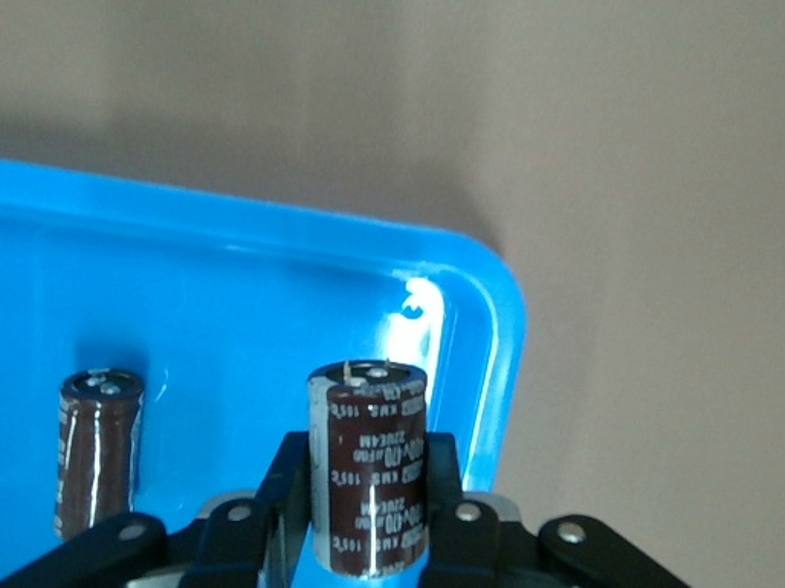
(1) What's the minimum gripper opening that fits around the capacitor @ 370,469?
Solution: 2.7 centimeters.
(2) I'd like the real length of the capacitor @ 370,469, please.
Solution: 5.1 centimeters.
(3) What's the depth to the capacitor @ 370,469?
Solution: 13.4 centimeters.
